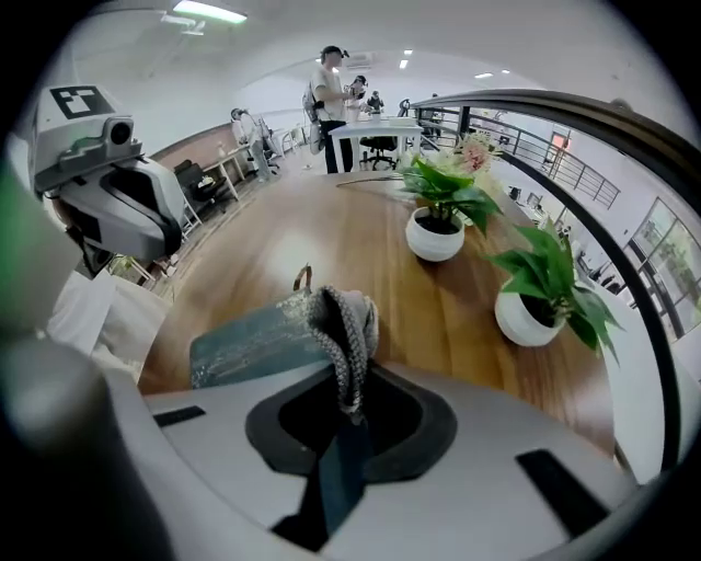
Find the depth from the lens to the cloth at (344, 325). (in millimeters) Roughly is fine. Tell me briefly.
The cloth at (344, 325) sits about 91 millimetres away.
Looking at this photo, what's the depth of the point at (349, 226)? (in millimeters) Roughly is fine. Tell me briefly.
237 millimetres.
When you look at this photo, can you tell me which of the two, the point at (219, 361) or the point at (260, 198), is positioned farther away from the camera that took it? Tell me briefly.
Looks like the point at (260, 198).
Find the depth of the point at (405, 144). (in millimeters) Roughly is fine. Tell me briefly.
I'd estimate 2128 millimetres.
